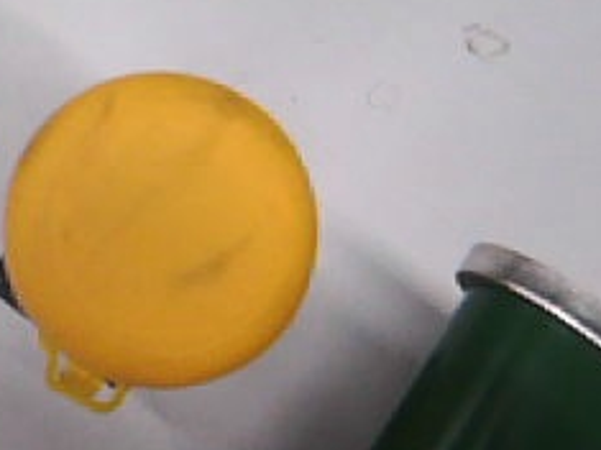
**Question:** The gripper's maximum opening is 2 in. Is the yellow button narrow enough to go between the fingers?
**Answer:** yes

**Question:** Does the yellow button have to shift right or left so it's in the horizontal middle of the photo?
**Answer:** right

